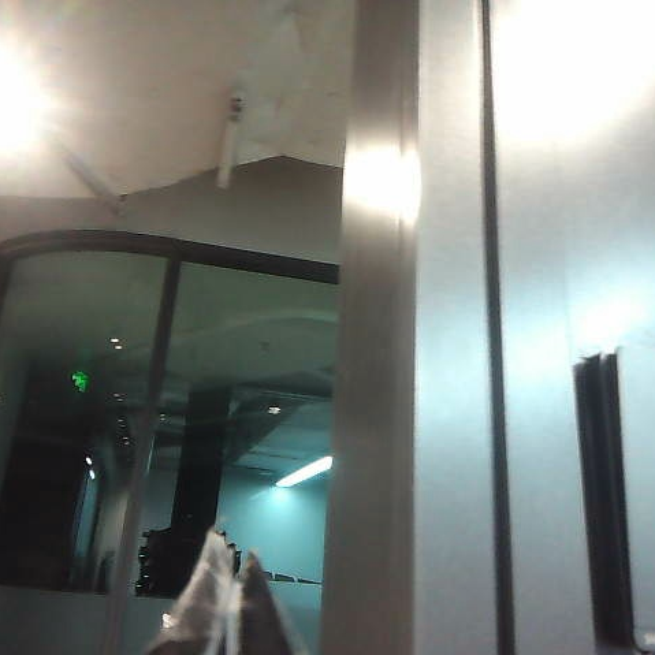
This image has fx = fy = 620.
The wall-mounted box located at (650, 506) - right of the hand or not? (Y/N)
Y.
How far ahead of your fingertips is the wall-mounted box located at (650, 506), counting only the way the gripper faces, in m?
I'd say 0.071 m.
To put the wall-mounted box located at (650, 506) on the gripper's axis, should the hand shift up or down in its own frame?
The gripper should go down.
